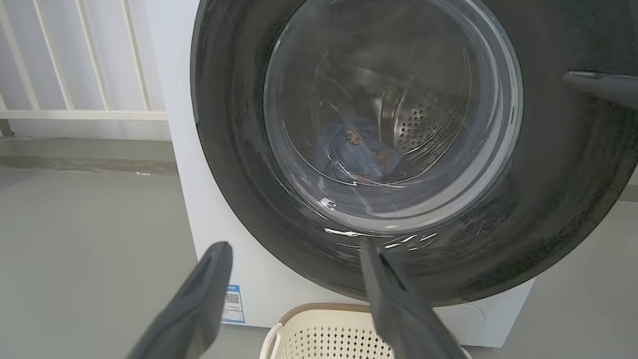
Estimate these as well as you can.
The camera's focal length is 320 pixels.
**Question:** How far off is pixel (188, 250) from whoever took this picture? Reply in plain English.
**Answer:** Roughly 84.9 centimeters from the viewpoint.

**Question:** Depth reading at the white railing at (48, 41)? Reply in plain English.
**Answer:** 109.5 centimeters, roughly.

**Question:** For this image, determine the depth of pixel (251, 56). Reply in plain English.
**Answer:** 39.7 centimeters or so.

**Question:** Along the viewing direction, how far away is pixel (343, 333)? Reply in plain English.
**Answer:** 53.9 centimeters from the camera.

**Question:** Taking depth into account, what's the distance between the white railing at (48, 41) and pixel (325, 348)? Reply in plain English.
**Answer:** I get 138.0 centimeters.

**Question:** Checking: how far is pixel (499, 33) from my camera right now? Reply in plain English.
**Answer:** Around 36.2 centimeters.

